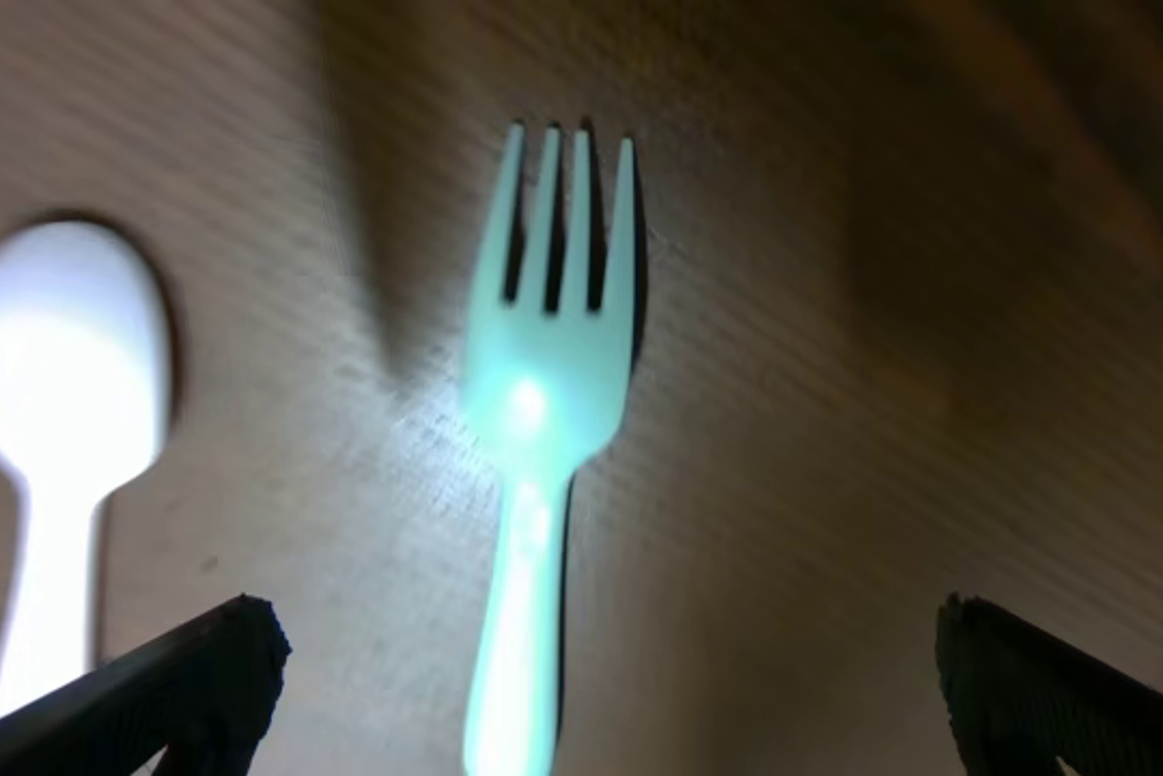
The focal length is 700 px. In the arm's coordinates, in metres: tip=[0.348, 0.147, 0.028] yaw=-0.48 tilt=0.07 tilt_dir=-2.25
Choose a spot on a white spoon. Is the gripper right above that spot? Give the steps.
White spoon: pixel (52, 343)
Going straight down, the gripper lands at: (601, 467)
Offset right in the image ~ -0.093 m
Offset up in the image ~ 0.024 m
Image right, in the arm's axes = (cos(yaw), sin(yaw)) = (cos(-0.48), sin(-0.48)) = (0.887, -0.462)
Image up, in the arm's axes = (-sin(yaw), cos(yaw)) = (0.462, 0.887)
Move = offset right * image right + offset up * image up = -0.093 * (0.887, -0.462) + 0.024 * (0.462, 0.887) = (-0.071, 0.064) m
Target = tip + move = (0.348, 0.147) + (-0.071, 0.064) = (0.277, 0.211) m
Distance to move = sqrt((-0.071)**2 + 0.064**2) = 0.096 m
Lined up (within 0.02 m)? 0.096 >= 0.02, so no
